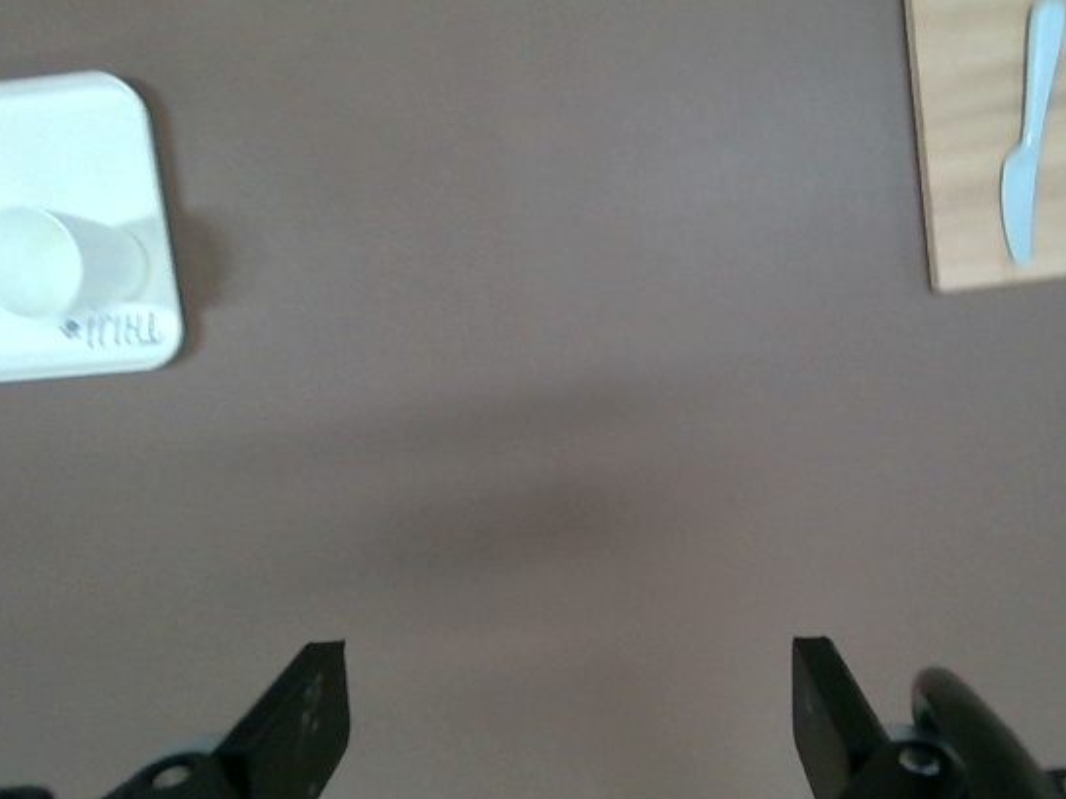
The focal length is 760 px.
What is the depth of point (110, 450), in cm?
60.4
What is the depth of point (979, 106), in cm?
51.9
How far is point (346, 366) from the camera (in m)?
0.58
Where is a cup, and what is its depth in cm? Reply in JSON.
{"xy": [57, 264], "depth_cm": 52.7}
